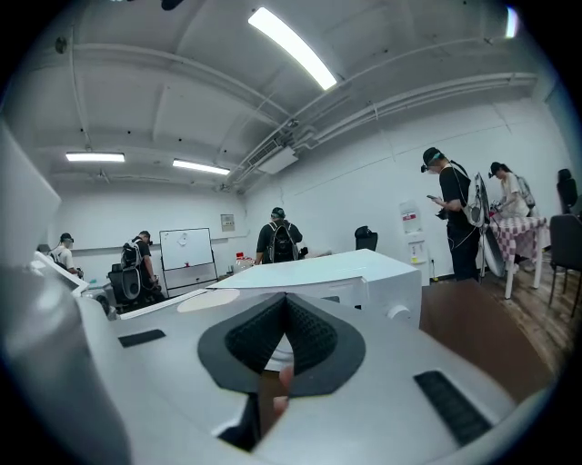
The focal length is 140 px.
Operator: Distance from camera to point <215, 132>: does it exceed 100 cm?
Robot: Yes.
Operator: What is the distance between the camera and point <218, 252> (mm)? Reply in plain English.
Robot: Measured from the camera, point <218, 252> is 3618 mm away.
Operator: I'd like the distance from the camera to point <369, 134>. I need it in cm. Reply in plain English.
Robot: In this image, the depth of point <369, 134> is roughly 196.8 cm.
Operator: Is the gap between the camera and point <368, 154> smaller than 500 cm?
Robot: Yes.
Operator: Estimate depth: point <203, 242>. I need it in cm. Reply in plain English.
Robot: Point <203, 242> sits 291.4 cm from the camera.
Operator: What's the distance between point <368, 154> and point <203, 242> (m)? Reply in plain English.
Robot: distance from point <368, 154> to point <203, 242> is roughly 3.862 m
